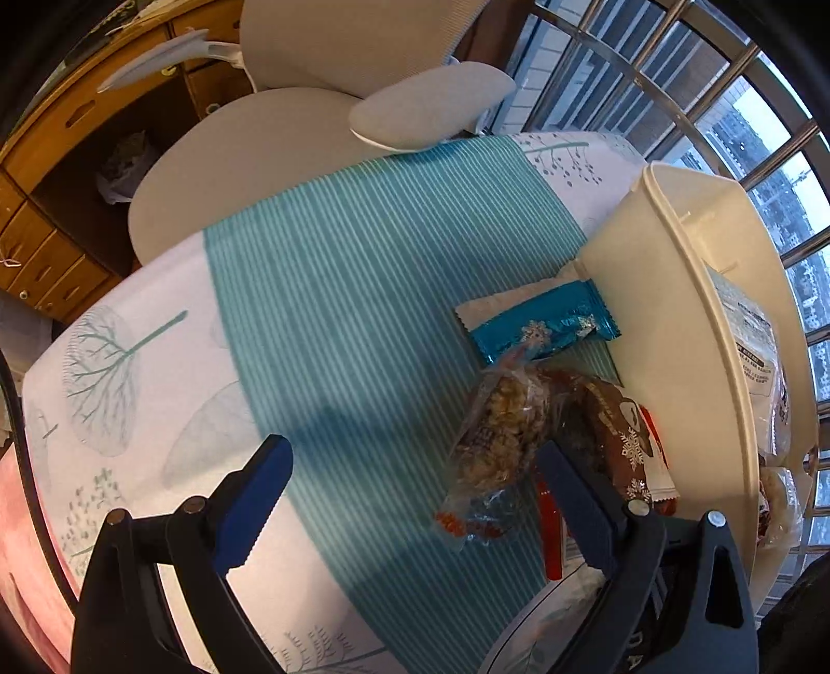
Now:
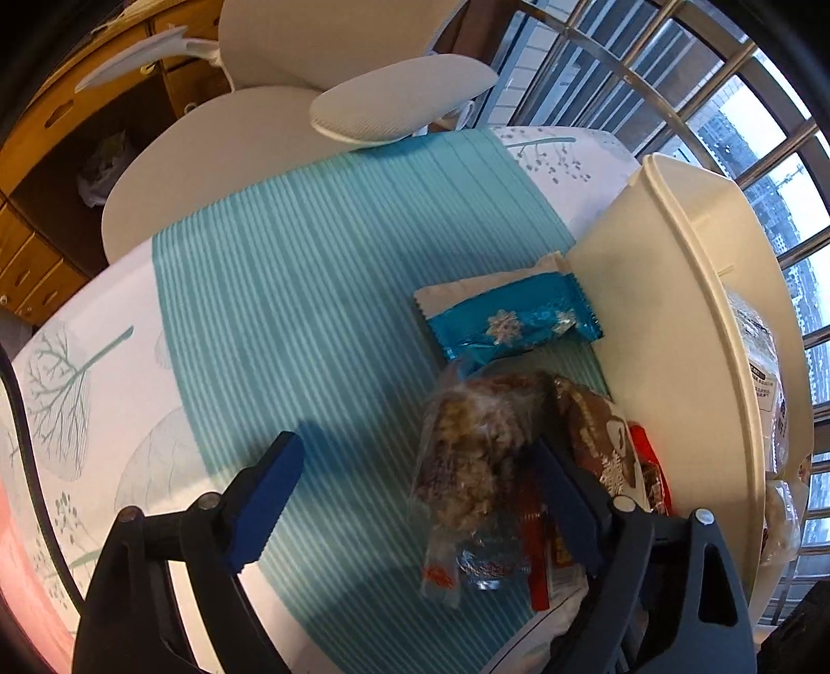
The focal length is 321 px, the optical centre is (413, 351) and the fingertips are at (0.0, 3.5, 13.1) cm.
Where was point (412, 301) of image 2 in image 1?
[454, 313]
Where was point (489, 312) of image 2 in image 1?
[523, 323]
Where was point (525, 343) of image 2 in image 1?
[553, 348]
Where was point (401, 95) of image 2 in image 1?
[430, 105]
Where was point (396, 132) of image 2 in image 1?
[428, 141]
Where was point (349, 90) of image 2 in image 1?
[383, 101]
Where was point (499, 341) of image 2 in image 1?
[531, 347]
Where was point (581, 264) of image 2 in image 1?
[595, 265]
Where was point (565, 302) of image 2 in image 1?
[586, 308]
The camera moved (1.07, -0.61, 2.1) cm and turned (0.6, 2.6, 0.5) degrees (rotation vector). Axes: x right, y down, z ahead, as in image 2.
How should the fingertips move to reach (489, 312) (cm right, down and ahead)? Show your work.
Match in image 1: (523, 323)
Lens distortion: too large to triangulate
Depth ≈ 12.9 cm
Right of the camera = (x - centre x) * depth / focal length = (489 - 413) * 12.9 / 321 = 3.1 cm
Down from the camera = (y - centre y) * depth / focal length = (312 - 351) * 12.9 / 321 = -1.6 cm
From the fingertips = (right, down, depth) - fingertips = (3.1, -1.6, 12.9) - (0.0, 3.5, 13.1) = (3.1, -5.1, -0.2) cm
If I closed now, would that point be between the fingertips? no
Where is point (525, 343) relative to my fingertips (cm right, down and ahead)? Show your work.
Match in image 1: (553, 348)
Lens distortion: too large to triangulate
Depth ≈ 12.6 cm
Right of the camera ≈ 4.6 cm
Down from the camera ≈ -0.3 cm
From the fingertips = (right, down, depth) - fingertips = (4.6, -0.3, 12.6) - (0.0, 3.5, 13.1) = (4.6, -3.8, -0.5) cm
If I closed now, would that point be between the fingertips? no
